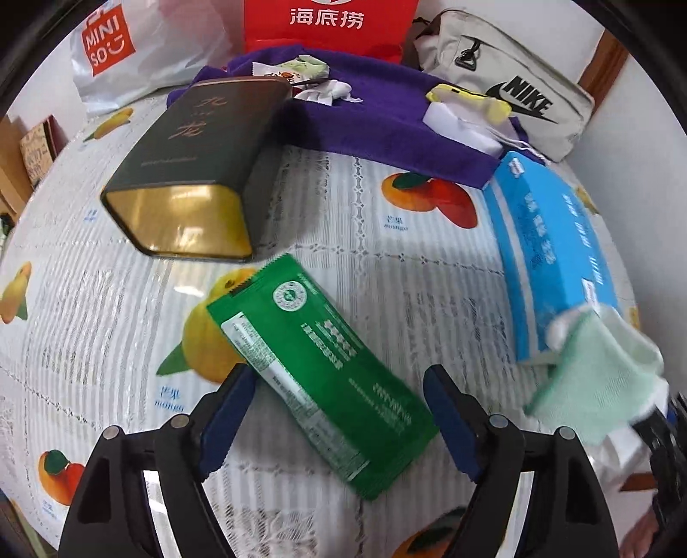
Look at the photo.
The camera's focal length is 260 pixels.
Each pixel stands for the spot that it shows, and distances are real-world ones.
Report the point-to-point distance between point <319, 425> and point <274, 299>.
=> 0.07m or so.
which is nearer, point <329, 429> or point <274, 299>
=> Point <329, 429>, I think.
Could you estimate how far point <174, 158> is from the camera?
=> Point <174, 158> sits about 0.09m away.
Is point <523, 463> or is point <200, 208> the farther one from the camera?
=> Point <200, 208> is the more distant one.
